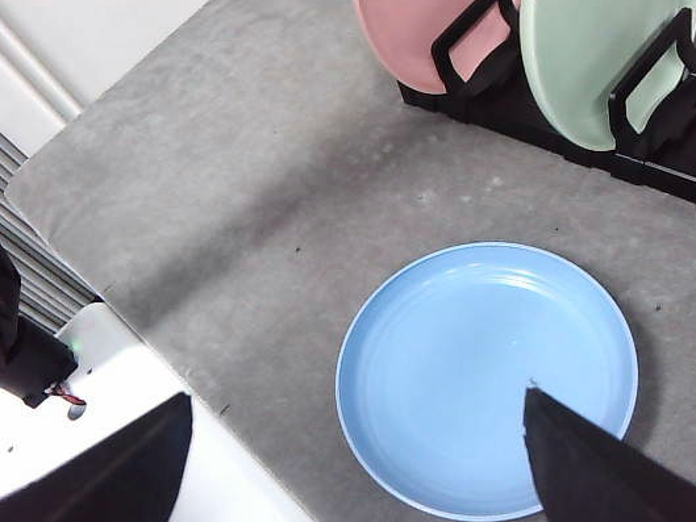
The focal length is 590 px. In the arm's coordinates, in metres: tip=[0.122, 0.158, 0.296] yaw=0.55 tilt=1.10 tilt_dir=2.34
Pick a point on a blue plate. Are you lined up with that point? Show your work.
Blue plate: at (486, 379)
Where the gripper would land, going straight down: below the image
Gap right in the image ≈ -0.015 m
Gap up in the image ≈ 0.144 m
Image right, in the arm's axes = (cos(yaw), sin(yaw)) = (cos(0.55), sin(0.55)) = (0.853, 0.523)
Image up, in the arm's axes = (-sin(yaw), cos(yaw)) = (-0.523, 0.853)
Move = gap right × image right + gap up × image up = -0.015 × (0.853, 0.523) + 0.144 × (-0.523, 0.853) = (-0.088, 0.115) m
Target = tip + move = (0.122, 0.158) + (-0.088, 0.115) = (0.034, 0.273) m
Distance to move = √((-0.088)² + 0.115²) = 0.145 m
Lined up (within 0.02 m)? 0.145 ≥ 0.02, so no
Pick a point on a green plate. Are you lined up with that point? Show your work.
Green plate: at (604, 28)
Where the gripper would land, going straight down: below the image
Gap right in the image ≈ 0.122 m
Gap up in the image ≈ 0.363 m
Image right, in the arm's axes = (cos(yaw), sin(yaw)) = (cos(0.55), sin(0.55)) = (0.853, 0.523)
Image up, in the arm's axes = (-sin(yaw), cos(yaw)) = (-0.523, 0.853)
Move = gap right × image right + gap up × image up = 0.122 × (0.853, 0.523) + 0.363 × (-0.523, 0.853) = (-0.086, 0.373) m
Target = tip + move = (0.122, 0.158) + (-0.086, 0.373) = (0.036, 0.531) m
Distance to move = √((-0.086)² + 0.373²) = 0.383 m
Lined up (within 0.02 m)? 0.383 ≥ 0.02, so no
